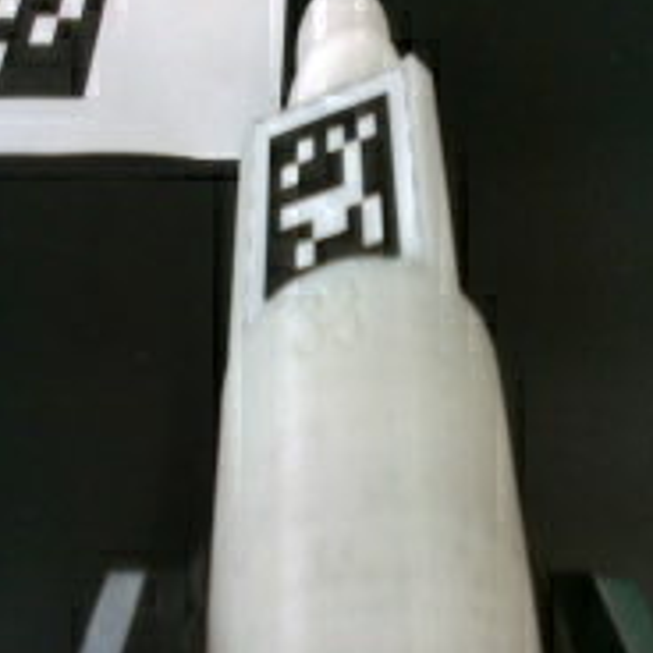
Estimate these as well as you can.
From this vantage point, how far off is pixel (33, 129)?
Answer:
About 13.7 centimetres.
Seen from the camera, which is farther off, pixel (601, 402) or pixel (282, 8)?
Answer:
Pixel (282, 8), I'd say.
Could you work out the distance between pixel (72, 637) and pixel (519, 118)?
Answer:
The distance is about 11.4 centimetres.
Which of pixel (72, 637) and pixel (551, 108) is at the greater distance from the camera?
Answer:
The farther one is pixel (551, 108).
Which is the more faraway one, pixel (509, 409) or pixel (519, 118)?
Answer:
It would be pixel (519, 118).
